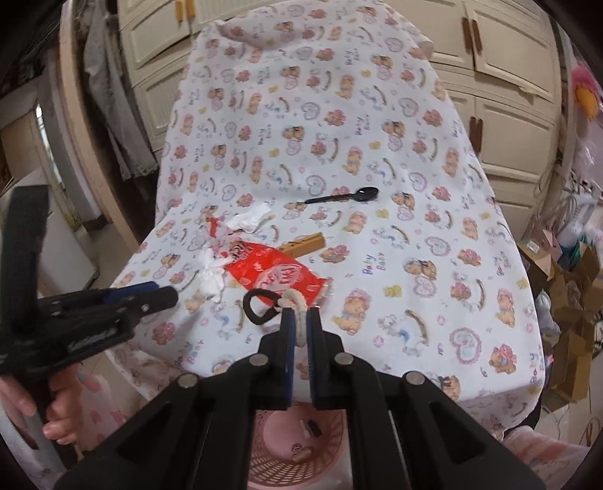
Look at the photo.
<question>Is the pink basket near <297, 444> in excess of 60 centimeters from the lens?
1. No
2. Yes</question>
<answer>1. No</answer>
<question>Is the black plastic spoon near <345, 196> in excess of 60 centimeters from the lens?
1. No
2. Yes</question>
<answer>1. No</answer>
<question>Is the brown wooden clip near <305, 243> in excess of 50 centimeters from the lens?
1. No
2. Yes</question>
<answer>1. No</answer>
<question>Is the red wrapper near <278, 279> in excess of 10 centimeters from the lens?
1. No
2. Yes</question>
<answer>2. Yes</answer>
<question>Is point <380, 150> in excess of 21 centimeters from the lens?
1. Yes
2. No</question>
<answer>1. Yes</answer>
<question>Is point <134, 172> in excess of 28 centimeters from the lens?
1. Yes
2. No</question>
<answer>1. Yes</answer>
